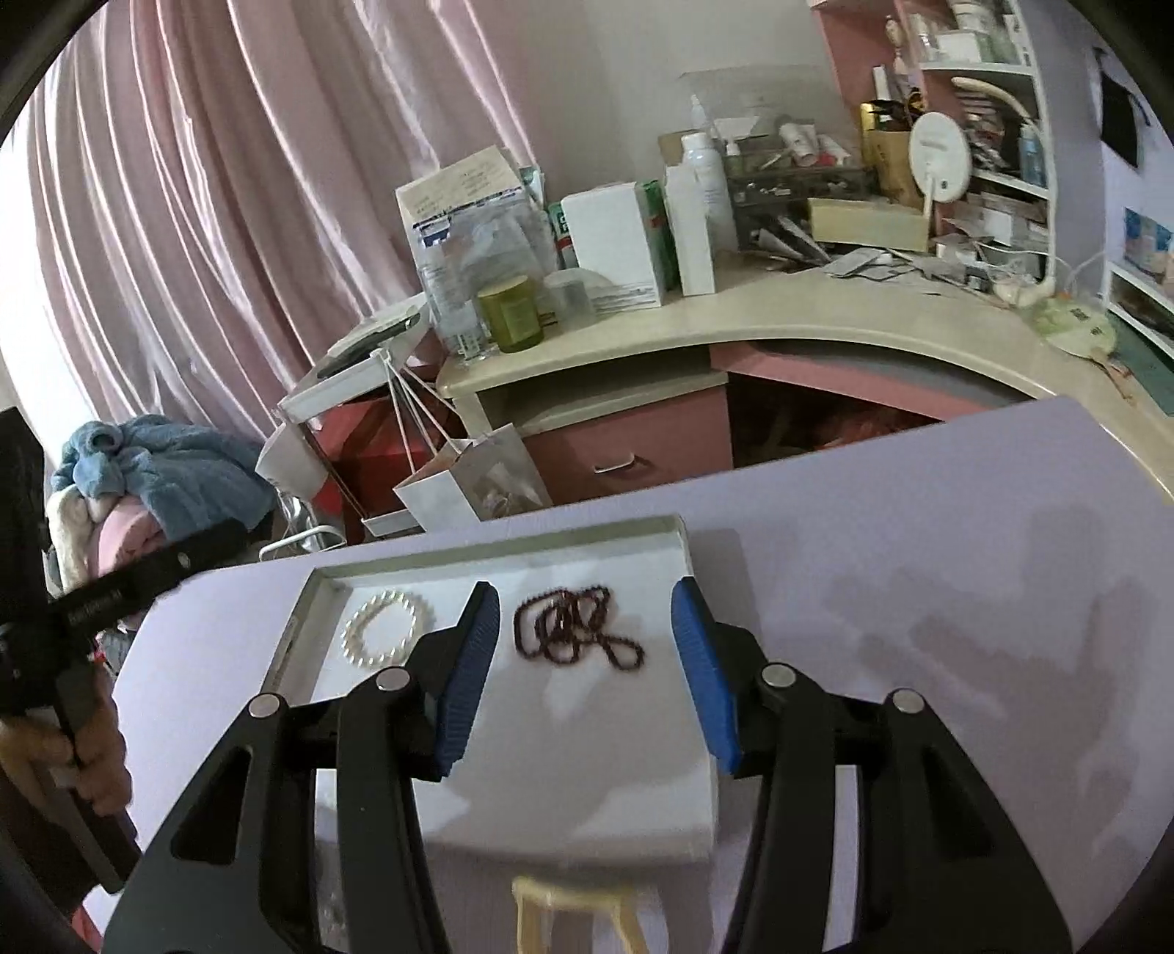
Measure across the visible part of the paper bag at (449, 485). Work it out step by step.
Real size ≈ 20.2 cm
Endpoints: (400, 499), (533, 464)
Apparent size = √((533 - 400)² + (499 - 464)²) = 138 px
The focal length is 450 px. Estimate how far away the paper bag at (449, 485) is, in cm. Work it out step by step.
Distance = focal length · real size / apparent size = 450 · 20.2 / 138 = 65.9 cm
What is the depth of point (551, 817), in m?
0.17
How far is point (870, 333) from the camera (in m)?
0.44
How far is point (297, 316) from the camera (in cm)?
80.7
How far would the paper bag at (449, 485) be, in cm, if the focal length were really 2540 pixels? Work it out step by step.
Distance = focal length · real size / apparent size = 2540 · 20.2 / 138 = 371.8 cm
